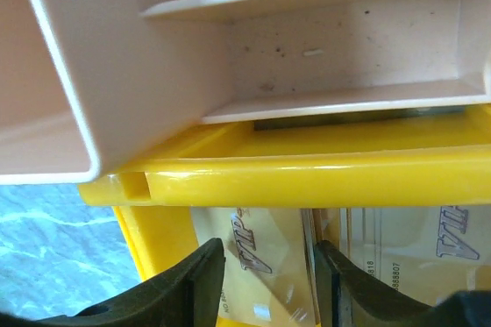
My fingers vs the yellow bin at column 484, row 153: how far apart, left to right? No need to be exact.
It's 39 millimeters right.

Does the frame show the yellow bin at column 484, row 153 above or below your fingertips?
The yellow bin at column 484, row 153 appears above the fingertips in the frame.

